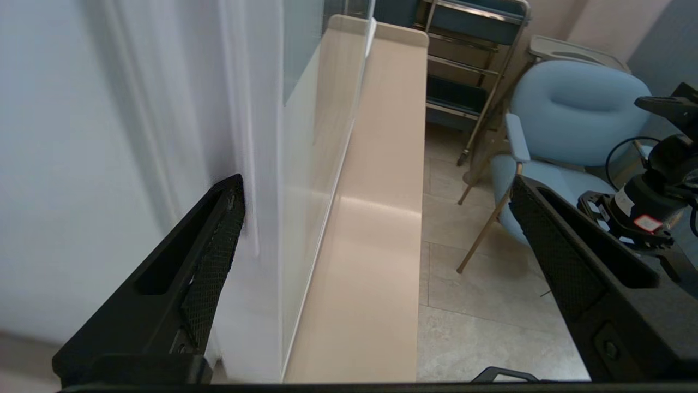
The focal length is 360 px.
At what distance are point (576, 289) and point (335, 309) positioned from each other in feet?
0.842

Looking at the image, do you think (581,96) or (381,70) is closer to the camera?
(381,70)

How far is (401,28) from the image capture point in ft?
2.657

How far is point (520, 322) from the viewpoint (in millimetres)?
1420

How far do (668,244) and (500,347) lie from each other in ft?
2.798

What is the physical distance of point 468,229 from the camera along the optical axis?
1727 millimetres

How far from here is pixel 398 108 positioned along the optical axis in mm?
624

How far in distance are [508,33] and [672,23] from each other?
724 millimetres

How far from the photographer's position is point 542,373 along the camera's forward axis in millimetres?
1286

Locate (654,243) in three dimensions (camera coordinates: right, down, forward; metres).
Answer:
(0.534, 0.079, 0.617)

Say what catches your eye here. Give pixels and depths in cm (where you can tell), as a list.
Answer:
- door [311,120]
- blue chair [573,114]: 141.8 cm

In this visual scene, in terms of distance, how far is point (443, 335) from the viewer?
131.3cm

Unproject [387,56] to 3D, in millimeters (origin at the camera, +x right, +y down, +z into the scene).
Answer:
(84, -318, 789)

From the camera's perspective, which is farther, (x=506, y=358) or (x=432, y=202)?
(x=432, y=202)

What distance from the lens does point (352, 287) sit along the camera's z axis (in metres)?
0.345

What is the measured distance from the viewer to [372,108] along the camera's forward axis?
0.609 metres

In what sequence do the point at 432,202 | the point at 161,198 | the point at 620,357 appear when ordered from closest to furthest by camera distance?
the point at 620,357, the point at 161,198, the point at 432,202

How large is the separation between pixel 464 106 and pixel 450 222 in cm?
74.3
